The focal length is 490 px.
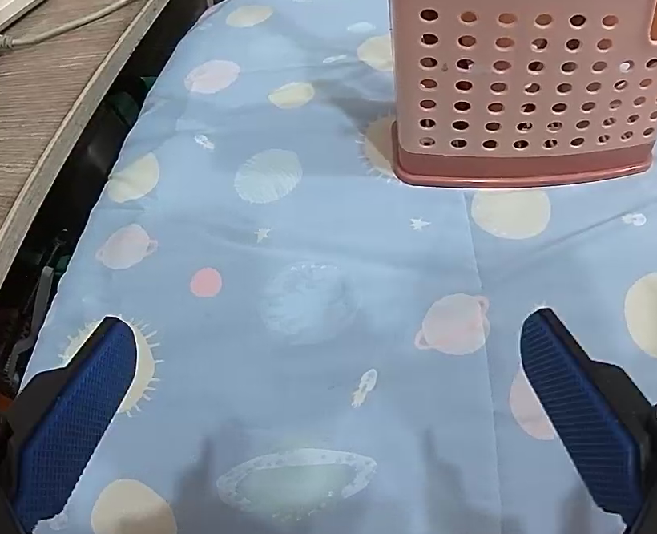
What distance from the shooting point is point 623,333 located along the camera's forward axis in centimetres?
23.5

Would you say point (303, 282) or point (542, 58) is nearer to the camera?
point (542, 58)

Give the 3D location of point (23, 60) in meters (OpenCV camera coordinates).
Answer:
(-0.266, -0.165, 0.338)

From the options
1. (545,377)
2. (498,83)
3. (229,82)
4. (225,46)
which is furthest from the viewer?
(225,46)

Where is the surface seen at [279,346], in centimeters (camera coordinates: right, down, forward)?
(-2.6, 4.3, 26.0)

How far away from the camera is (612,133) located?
0.848ft

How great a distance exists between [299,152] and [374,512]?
0.231 metres

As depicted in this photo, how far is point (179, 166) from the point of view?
0.335 metres

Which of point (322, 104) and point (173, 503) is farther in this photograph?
point (322, 104)

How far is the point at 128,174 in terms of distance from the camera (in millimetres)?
338

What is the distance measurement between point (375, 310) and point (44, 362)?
7.98 inches

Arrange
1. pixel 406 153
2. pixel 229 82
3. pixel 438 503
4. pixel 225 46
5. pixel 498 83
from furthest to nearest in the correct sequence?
1. pixel 225 46
2. pixel 229 82
3. pixel 406 153
4. pixel 498 83
5. pixel 438 503

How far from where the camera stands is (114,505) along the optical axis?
0.719 feet

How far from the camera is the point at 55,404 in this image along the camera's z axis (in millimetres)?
79

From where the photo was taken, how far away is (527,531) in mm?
194

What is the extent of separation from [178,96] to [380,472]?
322 mm

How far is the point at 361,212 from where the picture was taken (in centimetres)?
29.8

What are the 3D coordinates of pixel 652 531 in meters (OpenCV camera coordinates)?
(0.042, 0.038, 0.049)

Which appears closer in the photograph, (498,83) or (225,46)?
(498,83)

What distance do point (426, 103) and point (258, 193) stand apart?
0.123 metres

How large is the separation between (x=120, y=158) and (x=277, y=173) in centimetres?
13.5

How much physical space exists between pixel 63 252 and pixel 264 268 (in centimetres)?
31.6

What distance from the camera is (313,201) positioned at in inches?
12.07
